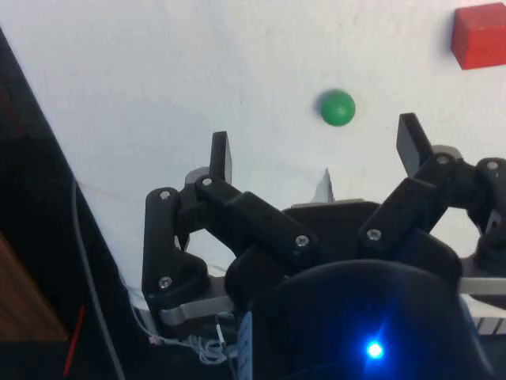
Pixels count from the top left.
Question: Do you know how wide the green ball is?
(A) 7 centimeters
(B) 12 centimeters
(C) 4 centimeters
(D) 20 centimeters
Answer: (C)

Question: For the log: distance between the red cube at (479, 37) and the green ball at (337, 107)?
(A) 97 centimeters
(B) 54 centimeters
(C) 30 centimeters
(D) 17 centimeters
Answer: (D)

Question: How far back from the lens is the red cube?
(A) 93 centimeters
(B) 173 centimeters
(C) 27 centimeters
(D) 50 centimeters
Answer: (D)

